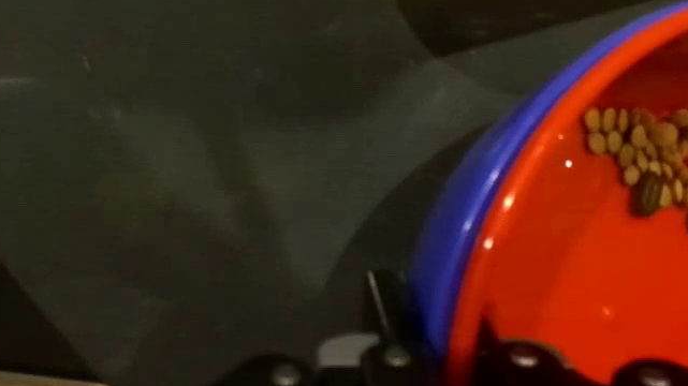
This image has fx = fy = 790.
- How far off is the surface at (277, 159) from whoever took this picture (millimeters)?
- 222 millimeters
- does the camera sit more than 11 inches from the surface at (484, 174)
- No
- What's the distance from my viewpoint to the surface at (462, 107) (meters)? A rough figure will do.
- 0.22 meters
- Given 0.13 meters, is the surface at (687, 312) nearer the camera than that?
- No
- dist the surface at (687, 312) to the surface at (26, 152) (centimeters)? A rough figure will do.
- 19 centimeters
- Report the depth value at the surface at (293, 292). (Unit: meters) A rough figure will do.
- 0.23 meters
